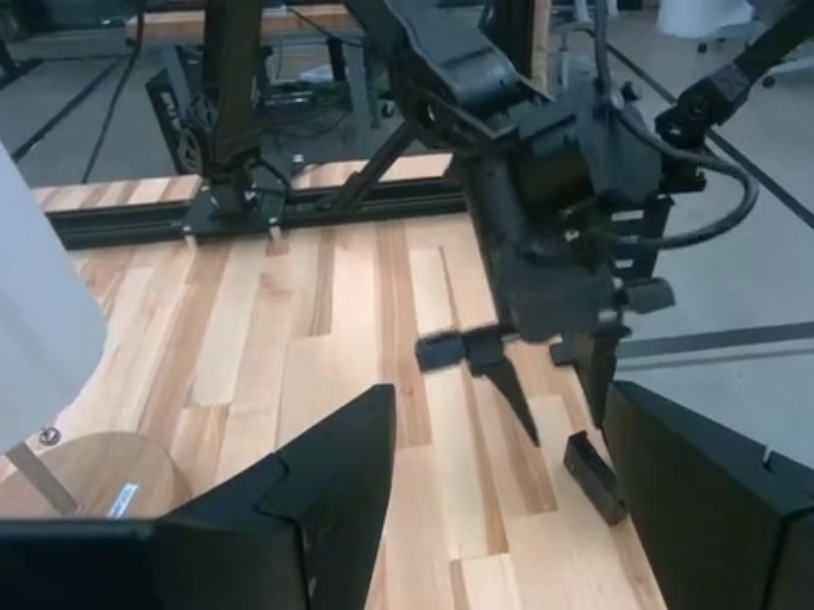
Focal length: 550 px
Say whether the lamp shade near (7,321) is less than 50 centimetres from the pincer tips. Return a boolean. True
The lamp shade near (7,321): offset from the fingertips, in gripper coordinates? Left: 21.6 centimetres, down: 3.4 centimetres and forward: 13.4 centimetres
